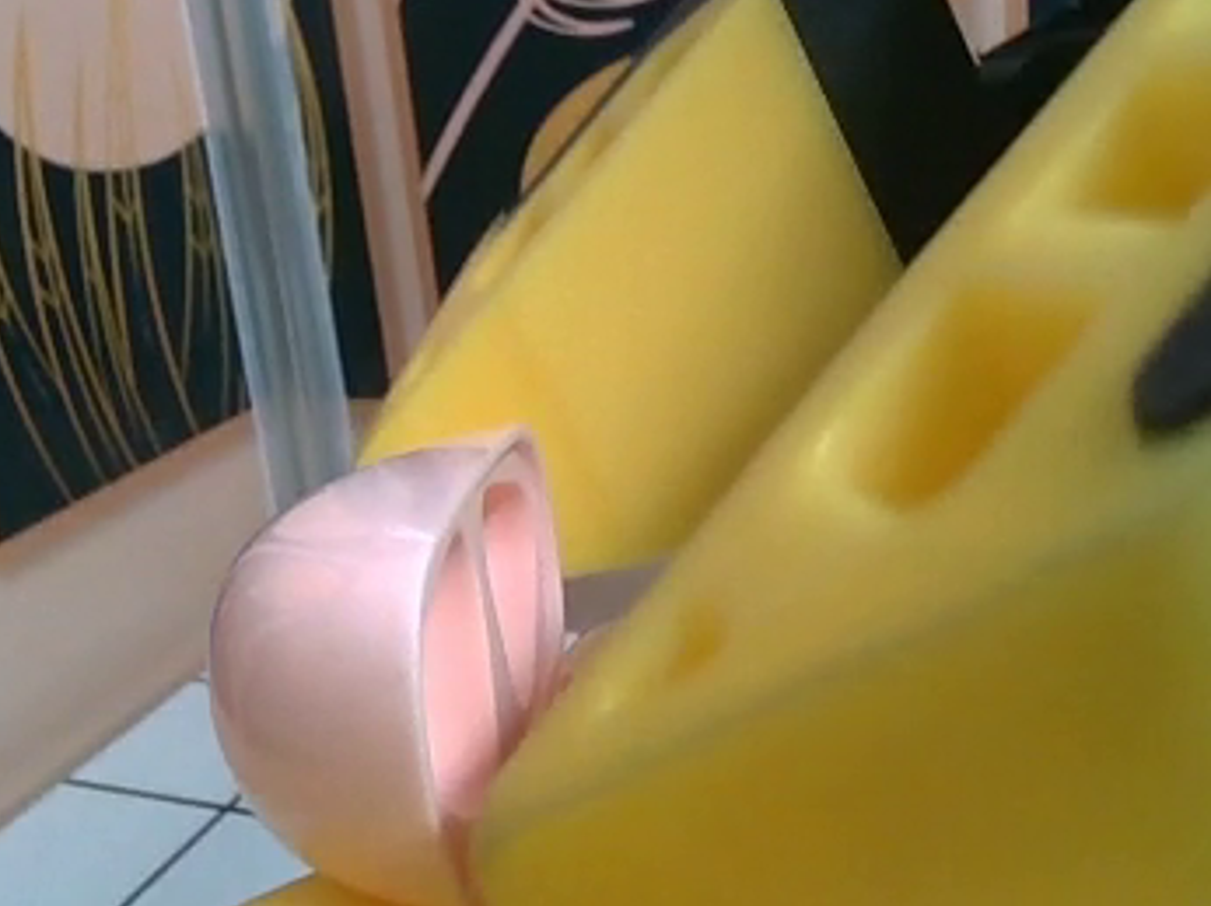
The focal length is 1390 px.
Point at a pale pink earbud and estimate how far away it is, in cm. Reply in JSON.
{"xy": [386, 627], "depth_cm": 6.8}
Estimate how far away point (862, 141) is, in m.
0.132
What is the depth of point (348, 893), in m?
0.073
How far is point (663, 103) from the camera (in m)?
0.122
